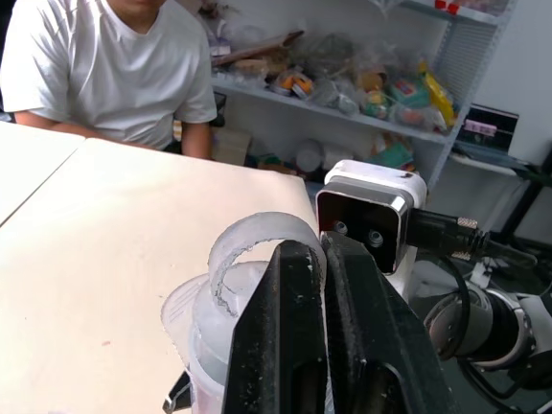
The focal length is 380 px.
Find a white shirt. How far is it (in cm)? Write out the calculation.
Location: (105, 57)
Opposite edges: (6, 44), (210, 82)
Apparent span = sqrt((210 - 6)^2 + (82 - 44)^2) = 208 px
True span ≈ 45.8 cm
Distance from the camera = focal length * true span / apparent span = 380 * 45.8 / 208 = 83.7 cm
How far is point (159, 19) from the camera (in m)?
0.873
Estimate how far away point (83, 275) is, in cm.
36.6
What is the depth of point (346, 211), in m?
0.192
